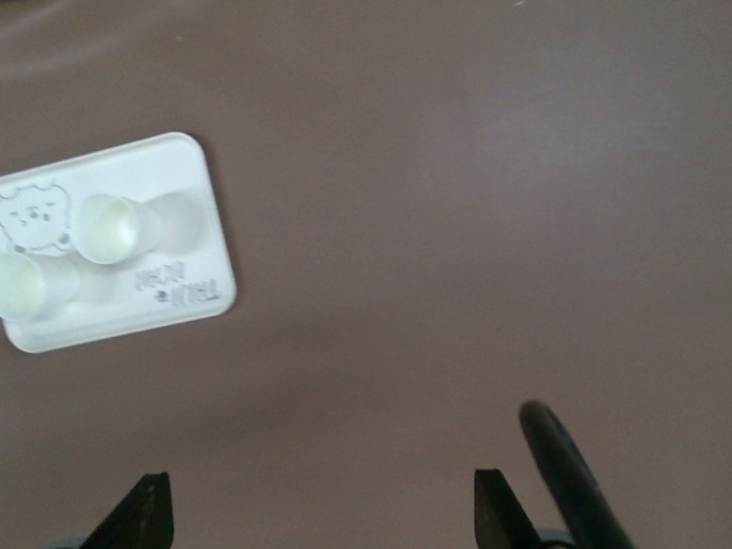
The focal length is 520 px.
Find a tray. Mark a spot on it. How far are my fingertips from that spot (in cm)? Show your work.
Where the fingertips would meet: at (322, 478), depth ~ 16.4 cm
Tray: at (195, 196), depth ~ 60.9 cm
Ahead = object depth - fingertip depth = 60.9 - 16.4 = 44.5 cm
Right of the fingertips ~ -18.0 cm
Down from the fingertips ~ -17.2 cm
Total distance = sqrt(ahead**2 + right**2 + down**2) = sqrt(44.5**2 + (-18.0)**2 + (-17.2)**2) = 51.0 cm
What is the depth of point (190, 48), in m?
0.592
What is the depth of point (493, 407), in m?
0.606
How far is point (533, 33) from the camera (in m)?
0.550
